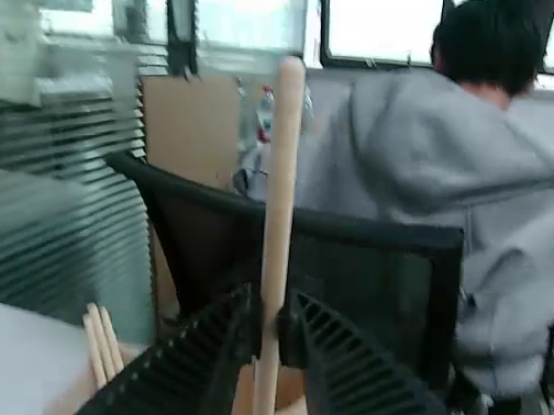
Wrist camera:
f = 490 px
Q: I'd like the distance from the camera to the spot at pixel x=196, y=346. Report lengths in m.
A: Looks like 0.105 metres.
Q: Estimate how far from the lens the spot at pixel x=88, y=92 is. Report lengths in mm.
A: Around 958 millimetres.
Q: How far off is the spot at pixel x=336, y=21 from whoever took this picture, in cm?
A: 181.9 centimetres, roughly.
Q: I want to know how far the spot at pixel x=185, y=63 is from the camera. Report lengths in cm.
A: I'd estimate 120.4 centimetres.
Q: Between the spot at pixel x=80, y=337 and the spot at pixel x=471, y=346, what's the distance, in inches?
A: Around 21.6 inches, point to point.
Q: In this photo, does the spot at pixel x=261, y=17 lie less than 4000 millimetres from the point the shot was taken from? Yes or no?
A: Yes
